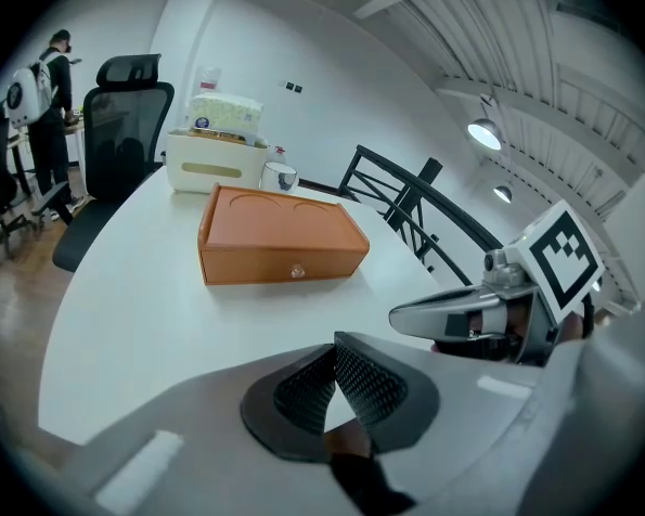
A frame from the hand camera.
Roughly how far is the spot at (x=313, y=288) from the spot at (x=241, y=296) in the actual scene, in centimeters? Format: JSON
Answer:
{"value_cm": 11.4}
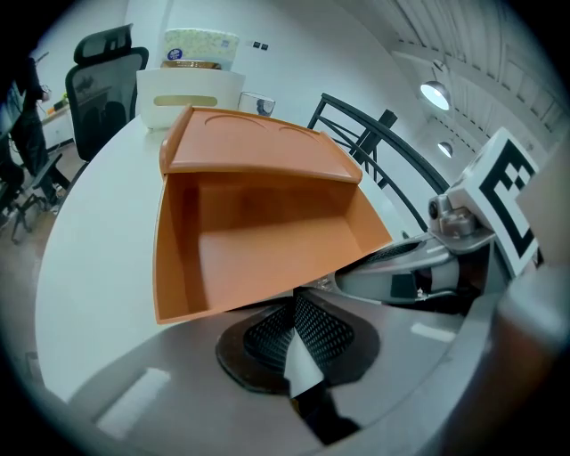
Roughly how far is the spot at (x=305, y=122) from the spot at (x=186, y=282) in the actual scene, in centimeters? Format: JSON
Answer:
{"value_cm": 280.4}
